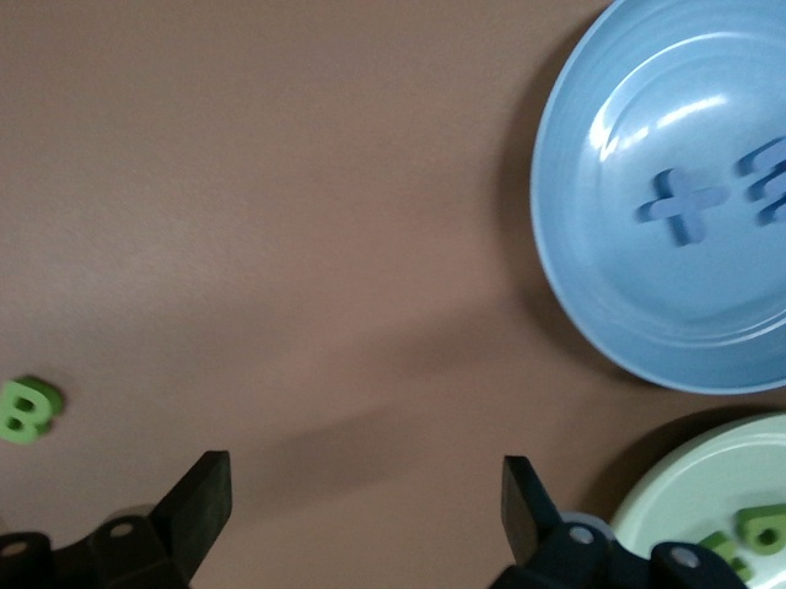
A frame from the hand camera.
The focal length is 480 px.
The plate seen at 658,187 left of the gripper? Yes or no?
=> no
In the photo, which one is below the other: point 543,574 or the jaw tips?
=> point 543,574
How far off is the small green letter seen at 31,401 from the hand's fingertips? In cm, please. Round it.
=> 19
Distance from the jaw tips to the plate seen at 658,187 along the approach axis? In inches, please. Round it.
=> 3
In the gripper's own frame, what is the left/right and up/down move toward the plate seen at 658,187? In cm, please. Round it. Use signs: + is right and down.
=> (14, -11)
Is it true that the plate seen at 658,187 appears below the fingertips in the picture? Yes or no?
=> no
